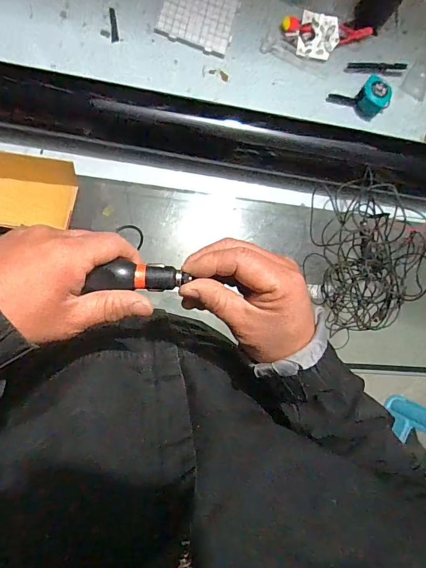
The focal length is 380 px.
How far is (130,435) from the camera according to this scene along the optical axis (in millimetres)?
255

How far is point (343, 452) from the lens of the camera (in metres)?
0.34

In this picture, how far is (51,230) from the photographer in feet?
0.90

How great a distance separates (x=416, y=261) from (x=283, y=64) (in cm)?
50.5

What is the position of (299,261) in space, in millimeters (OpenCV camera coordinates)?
(187, -42, 821)

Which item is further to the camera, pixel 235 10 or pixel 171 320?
pixel 235 10

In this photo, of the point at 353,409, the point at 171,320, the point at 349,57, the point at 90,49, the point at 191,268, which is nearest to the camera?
the point at 191,268

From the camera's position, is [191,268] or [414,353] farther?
[414,353]

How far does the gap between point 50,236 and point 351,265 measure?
675 mm

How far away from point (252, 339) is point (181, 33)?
0.74 m

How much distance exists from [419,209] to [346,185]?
0.18m

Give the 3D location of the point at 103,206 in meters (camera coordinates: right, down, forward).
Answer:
(-0.221, -0.150, 0.782)

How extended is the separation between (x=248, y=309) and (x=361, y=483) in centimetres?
19.9

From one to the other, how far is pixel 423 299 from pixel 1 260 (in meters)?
1.00

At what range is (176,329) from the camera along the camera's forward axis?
1.432 ft

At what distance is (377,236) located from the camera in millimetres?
762

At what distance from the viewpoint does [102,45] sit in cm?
78.9

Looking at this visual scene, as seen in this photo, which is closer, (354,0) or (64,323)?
(64,323)

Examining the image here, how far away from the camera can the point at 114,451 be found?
0.791 feet

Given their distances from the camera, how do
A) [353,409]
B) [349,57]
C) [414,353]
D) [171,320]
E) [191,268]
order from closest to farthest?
1. [191,268]
2. [353,409]
3. [171,320]
4. [349,57]
5. [414,353]

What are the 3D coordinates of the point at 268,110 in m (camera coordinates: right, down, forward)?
(0.120, -0.367, 0.861)

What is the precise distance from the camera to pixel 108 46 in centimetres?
79.1

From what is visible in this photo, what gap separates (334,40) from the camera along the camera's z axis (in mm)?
850
